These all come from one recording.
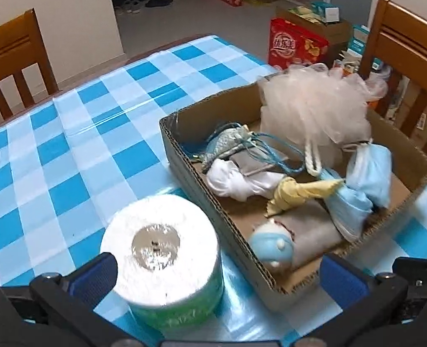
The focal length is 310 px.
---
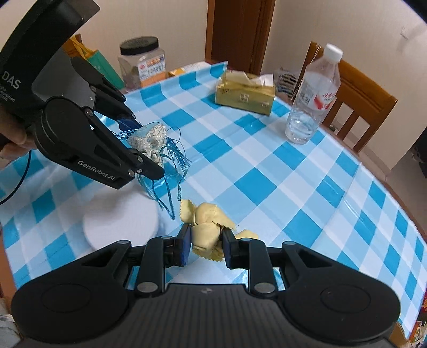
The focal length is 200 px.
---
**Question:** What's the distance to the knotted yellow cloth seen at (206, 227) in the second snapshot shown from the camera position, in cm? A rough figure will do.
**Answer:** ~13cm

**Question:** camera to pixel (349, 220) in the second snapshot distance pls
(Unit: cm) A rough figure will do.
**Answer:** ~30cm

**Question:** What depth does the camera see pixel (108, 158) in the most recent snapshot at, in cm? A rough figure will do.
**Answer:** ~13cm

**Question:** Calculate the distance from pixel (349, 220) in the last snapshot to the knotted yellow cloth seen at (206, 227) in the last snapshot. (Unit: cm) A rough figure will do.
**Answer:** ~32cm

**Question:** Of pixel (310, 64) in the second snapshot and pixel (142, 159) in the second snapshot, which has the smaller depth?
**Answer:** Pixel (142, 159) in the second snapshot

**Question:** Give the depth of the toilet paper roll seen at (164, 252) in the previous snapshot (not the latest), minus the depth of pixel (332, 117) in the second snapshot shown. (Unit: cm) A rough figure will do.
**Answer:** -42cm

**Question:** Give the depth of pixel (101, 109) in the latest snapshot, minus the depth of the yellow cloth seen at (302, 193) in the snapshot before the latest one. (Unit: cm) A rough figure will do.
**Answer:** -15cm

